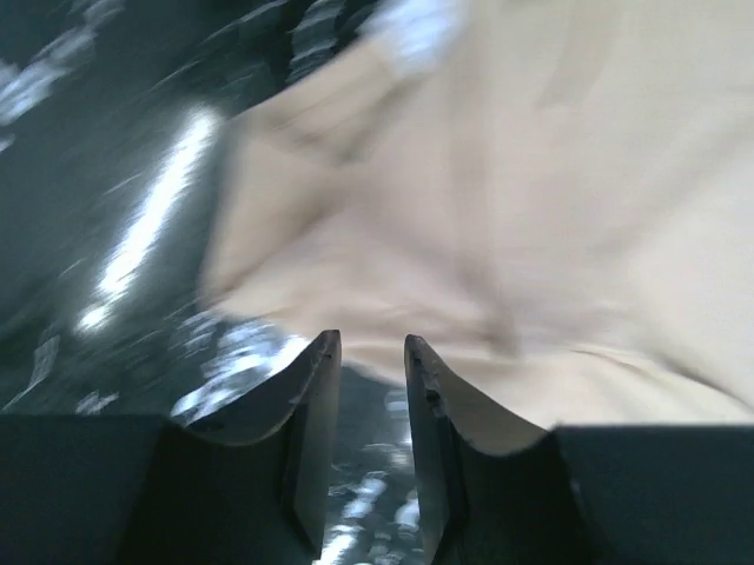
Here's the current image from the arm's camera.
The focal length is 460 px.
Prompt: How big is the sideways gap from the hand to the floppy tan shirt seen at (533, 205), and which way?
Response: Best guess: 80 mm to the right.

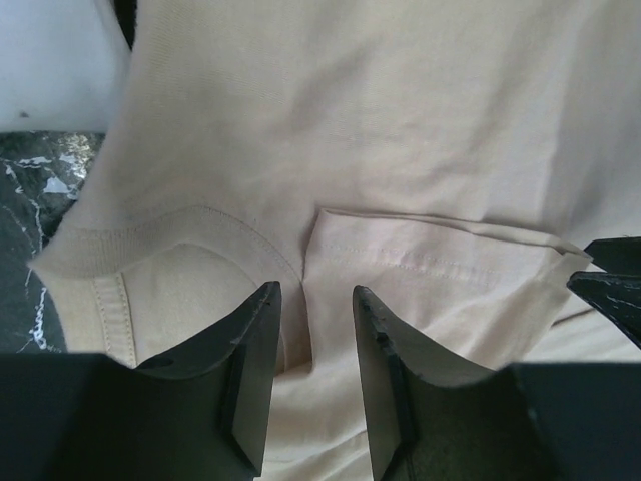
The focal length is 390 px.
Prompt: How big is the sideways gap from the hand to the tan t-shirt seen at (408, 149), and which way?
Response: Best guess: 40 mm to the right.

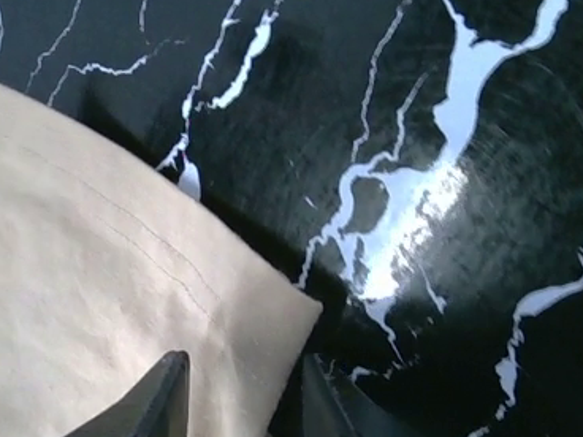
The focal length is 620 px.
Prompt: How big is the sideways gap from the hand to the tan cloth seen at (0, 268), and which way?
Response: Best guess: 75 mm to the left.

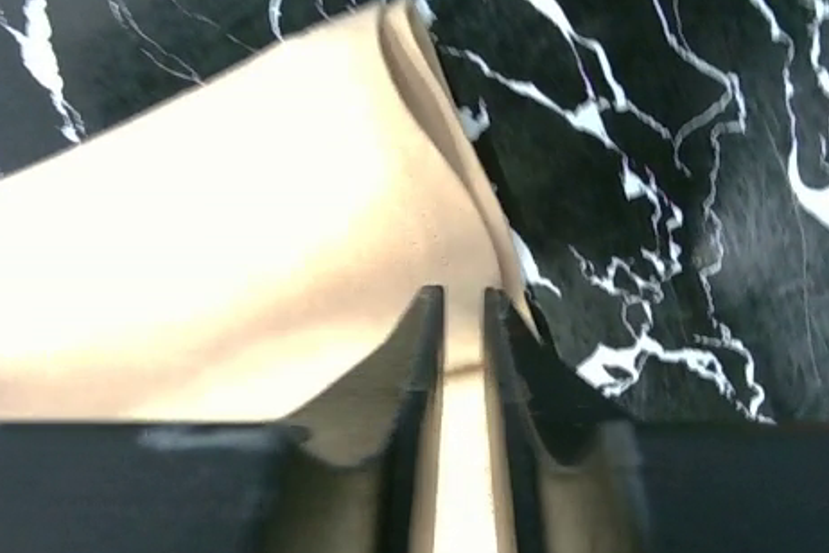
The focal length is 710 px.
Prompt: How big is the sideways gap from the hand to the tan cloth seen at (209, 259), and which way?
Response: Best guess: 78 mm to the left.

